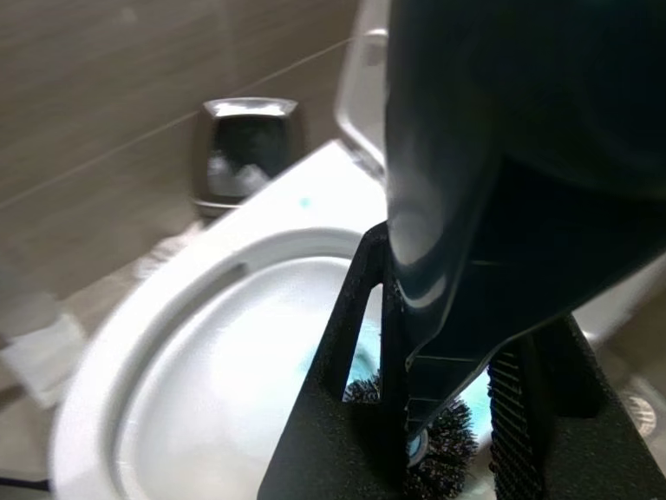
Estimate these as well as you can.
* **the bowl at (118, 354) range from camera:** 59.7 cm.
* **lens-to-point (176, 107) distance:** 95.1 cm.
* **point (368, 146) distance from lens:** 68.3 cm.
